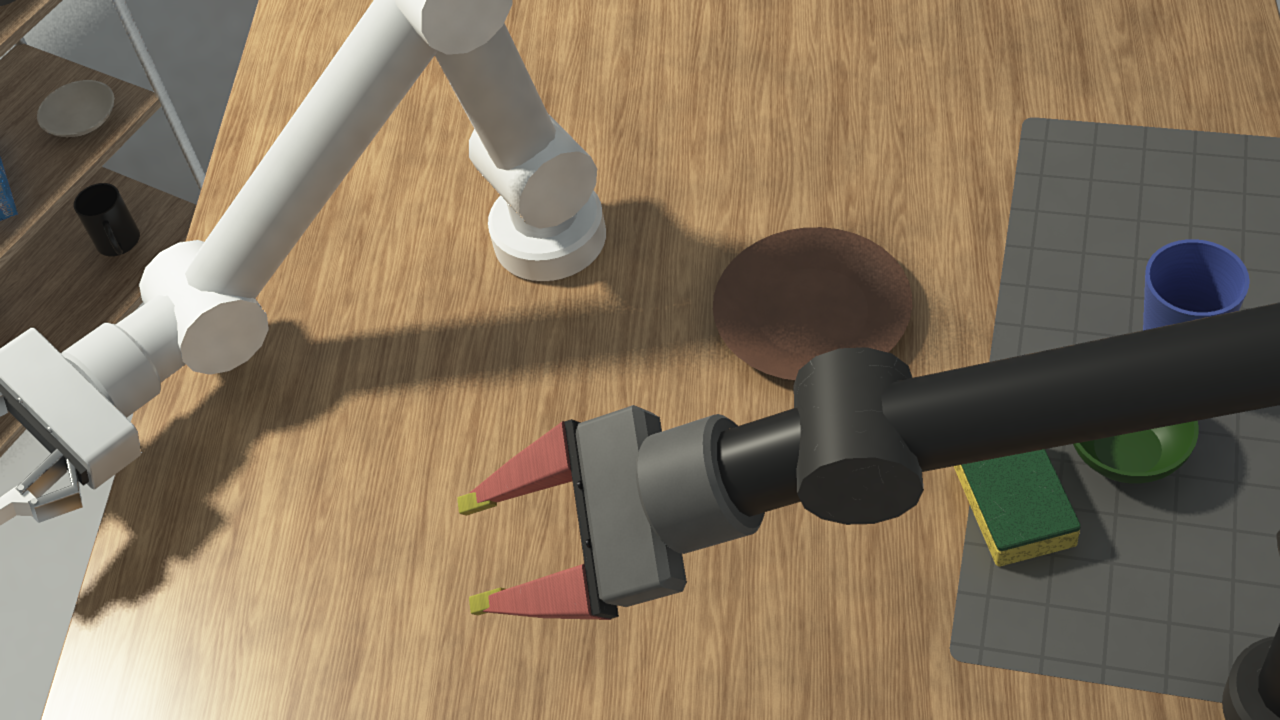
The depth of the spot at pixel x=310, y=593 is 1.25 m.
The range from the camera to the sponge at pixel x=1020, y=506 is 1.20 m.
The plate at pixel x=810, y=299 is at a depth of 1.36 m.
